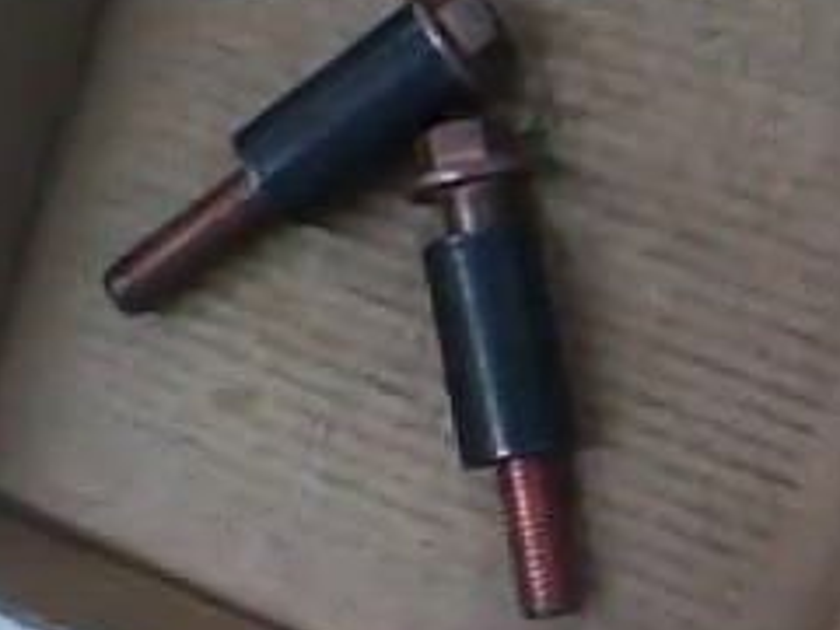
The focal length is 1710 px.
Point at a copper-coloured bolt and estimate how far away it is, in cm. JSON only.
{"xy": [432, 61], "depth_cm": 25.0}
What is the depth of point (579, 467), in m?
0.263
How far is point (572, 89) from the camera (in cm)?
26.3
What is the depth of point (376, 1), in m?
0.272
